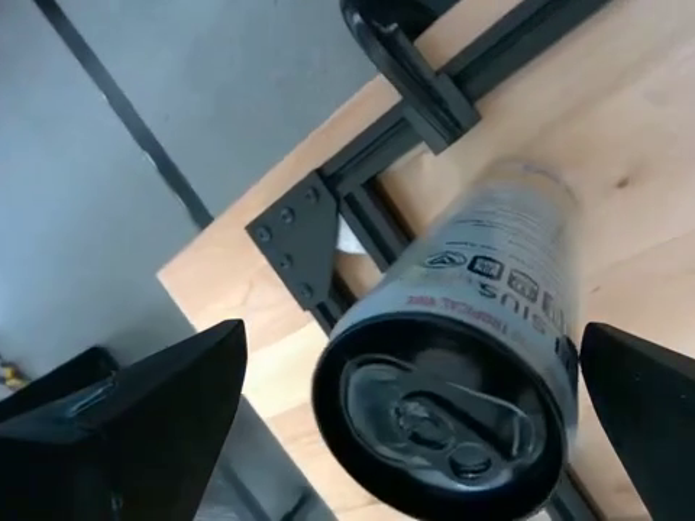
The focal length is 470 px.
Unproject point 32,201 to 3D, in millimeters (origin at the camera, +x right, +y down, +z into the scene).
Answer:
(-1124, -209, 1685)

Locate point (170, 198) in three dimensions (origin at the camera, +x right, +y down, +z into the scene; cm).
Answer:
(-52.6, -18.2, 140.1)

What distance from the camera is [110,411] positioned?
6.6 centimetres

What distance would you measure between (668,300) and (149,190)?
1442 mm

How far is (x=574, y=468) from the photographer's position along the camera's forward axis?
10.21 inches

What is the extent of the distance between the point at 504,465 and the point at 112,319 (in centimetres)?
187.5

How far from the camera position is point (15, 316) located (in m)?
2.02

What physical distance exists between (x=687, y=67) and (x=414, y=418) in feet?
0.58

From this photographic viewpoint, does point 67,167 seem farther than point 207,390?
Yes

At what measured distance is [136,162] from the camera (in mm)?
1408

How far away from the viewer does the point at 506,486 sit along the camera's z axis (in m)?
0.09

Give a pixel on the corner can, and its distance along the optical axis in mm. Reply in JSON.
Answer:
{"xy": [459, 361], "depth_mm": 86}

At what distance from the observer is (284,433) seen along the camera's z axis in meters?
0.35

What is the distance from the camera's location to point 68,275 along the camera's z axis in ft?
5.74

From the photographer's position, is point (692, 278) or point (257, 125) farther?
point (257, 125)

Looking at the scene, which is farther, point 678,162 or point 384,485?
point 678,162

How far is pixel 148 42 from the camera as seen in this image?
4.091 ft
